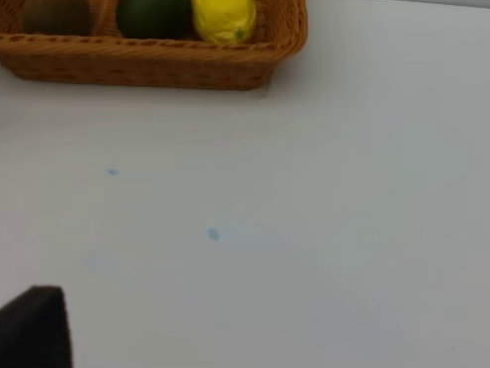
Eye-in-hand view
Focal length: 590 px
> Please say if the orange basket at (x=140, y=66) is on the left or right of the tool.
Left.
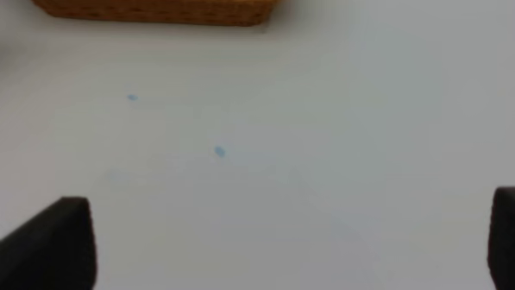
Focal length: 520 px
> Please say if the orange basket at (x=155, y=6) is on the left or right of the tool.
Left.
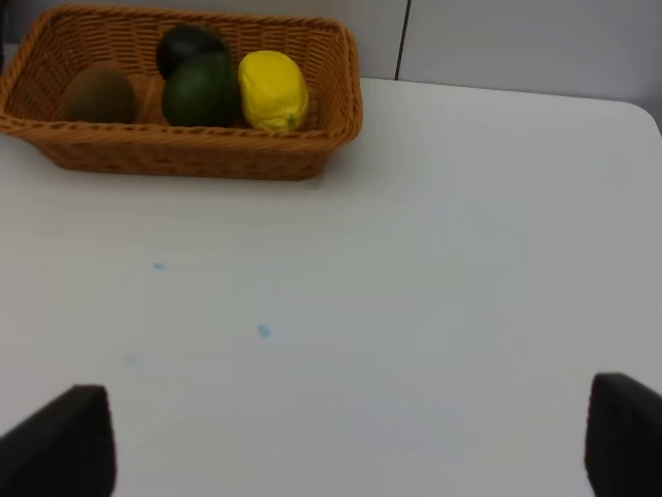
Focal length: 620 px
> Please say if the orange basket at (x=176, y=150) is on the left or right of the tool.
Left.
